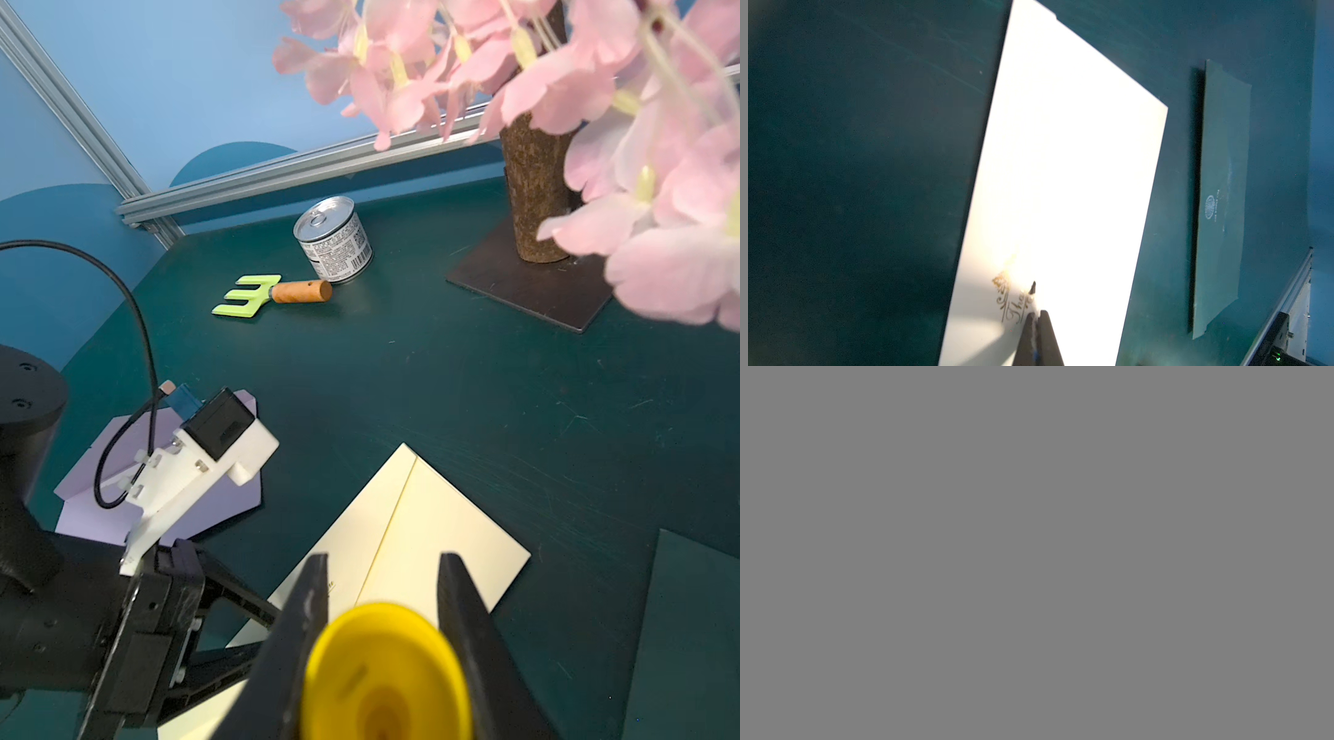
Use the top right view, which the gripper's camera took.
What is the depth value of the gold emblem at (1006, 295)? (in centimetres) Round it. Roughly 9 cm.
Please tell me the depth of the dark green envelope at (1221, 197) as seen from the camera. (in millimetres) I'd say 190 mm.
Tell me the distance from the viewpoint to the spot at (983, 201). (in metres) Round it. Looks like 0.08 m.
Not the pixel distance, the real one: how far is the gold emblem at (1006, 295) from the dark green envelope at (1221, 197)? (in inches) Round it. Roughly 8 in.
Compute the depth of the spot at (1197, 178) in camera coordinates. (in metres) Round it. Looks like 0.17 m.
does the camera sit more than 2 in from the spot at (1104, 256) Yes.
